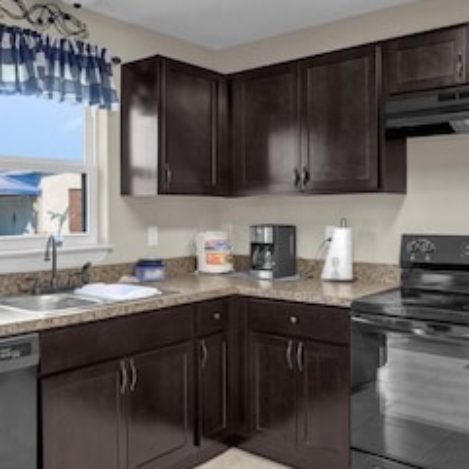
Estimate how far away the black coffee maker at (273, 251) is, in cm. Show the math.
Edges: (273, 223), (273, 279)
Real size ≈ 33.1 cm
Size in the image = 279 − 223 = 56 px
Focal length ≈ 600 px
Distance from the camera = focal length × real size / size in the image = 600 × 33.1 / 56 = 354.6 cm
